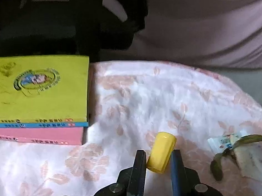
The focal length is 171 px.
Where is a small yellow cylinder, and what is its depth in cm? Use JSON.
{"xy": [161, 156], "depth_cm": 12.0}
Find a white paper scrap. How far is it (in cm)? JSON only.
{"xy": [253, 163], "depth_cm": 17.9}
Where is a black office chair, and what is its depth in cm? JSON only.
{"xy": [100, 8], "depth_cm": 29.9}
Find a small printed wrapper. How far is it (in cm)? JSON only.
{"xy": [222, 142], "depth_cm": 19.9}
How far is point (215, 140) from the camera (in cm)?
20.0
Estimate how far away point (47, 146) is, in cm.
12.5
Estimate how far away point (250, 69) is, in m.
1.195
